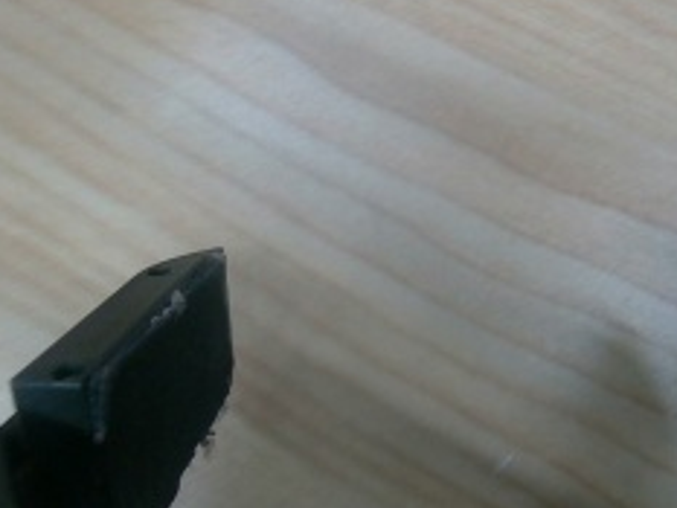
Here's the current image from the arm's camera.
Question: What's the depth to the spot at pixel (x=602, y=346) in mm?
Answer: 109 mm or so.

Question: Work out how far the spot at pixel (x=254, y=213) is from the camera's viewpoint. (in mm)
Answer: Maybe 119 mm.

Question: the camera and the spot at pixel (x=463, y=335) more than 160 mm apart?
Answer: No

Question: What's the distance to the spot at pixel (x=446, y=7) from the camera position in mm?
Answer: The spot at pixel (x=446, y=7) sits about 130 mm away.

